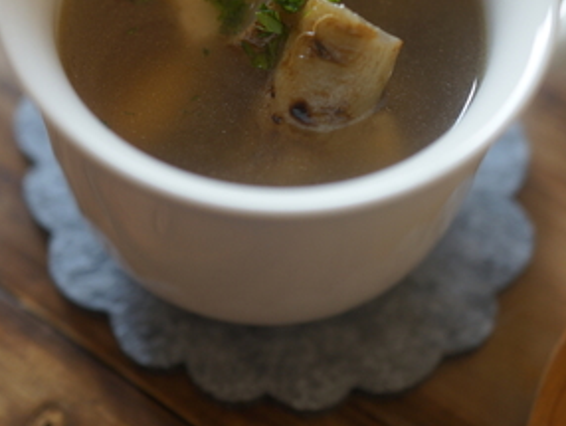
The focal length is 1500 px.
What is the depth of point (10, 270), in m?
0.275
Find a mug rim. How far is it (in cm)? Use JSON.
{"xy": [220, 189], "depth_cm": 21.6}
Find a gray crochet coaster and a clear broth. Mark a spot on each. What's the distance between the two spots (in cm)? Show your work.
Gray crochet coaster: pixel (307, 347), depth: about 26.6 cm
Clear broth: pixel (224, 82), depth: about 26.3 cm
Gap in the image plane: about 4.9 cm
Depth gap = 26.6 - 26.3 = 0.3 cm
Total distance = sqrt(gap in the image plane^2 + depth gap^2) = sqrt(4.9^2 + 0.3^2) = 4.9 cm
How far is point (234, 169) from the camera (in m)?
0.251
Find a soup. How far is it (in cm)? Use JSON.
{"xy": [232, 46], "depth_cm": 26.6}
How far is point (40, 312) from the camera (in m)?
0.270
